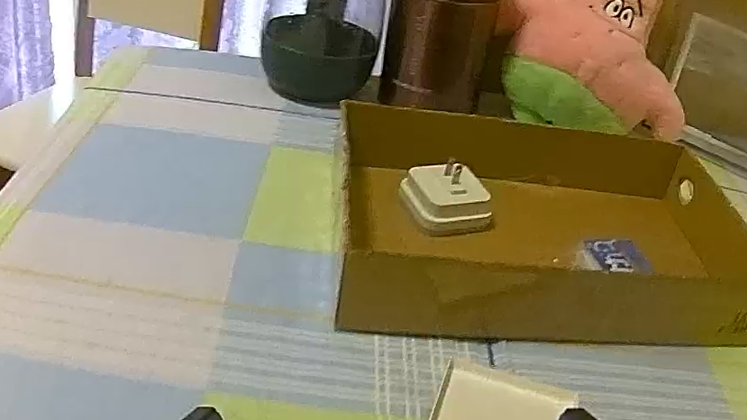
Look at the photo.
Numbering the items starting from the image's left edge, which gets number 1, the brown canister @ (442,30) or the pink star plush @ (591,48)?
the brown canister
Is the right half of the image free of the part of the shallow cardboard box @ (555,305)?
no
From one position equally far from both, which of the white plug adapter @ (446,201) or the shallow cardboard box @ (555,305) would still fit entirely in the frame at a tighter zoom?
the white plug adapter
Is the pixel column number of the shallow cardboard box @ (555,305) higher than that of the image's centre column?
yes
